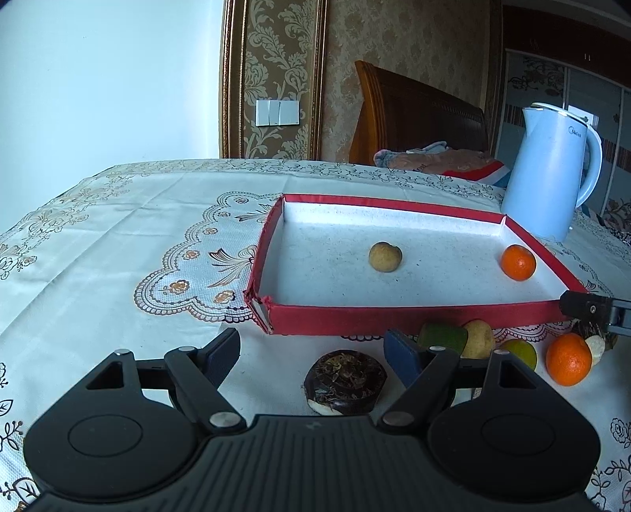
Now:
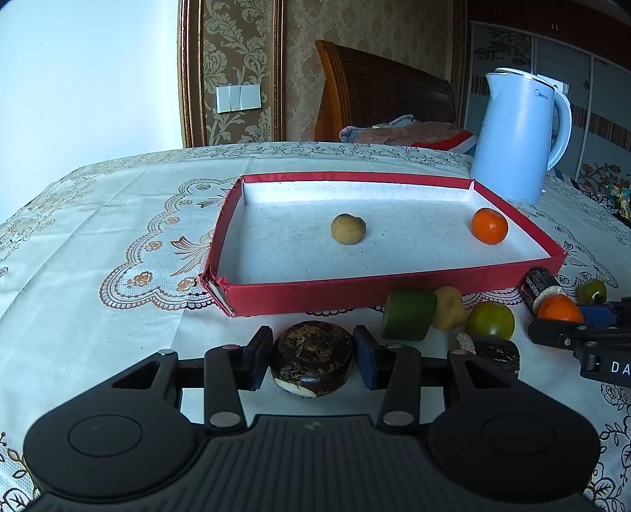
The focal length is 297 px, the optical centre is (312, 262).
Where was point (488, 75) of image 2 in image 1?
[524, 109]
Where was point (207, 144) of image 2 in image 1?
[244, 156]
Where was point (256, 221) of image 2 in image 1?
[294, 241]
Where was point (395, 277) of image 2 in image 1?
[430, 309]
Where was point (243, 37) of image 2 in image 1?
[286, 52]
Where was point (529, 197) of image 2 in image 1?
[556, 234]
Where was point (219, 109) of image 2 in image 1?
[257, 122]
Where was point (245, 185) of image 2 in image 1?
[286, 204]
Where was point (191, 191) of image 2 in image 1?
[230, 203]
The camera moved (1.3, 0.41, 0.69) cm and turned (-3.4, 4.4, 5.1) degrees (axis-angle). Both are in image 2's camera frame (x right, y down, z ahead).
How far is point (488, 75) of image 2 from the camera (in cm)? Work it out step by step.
Same point in image 1: (524, 109)
Lens distortion: too large to triangulate
Depth ≈ 35.6 cm
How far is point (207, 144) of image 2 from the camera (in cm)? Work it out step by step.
Same point in image 1: (244, 156)
Lens distortion: too large to triangulate
Depth ≈ 85.0 cm
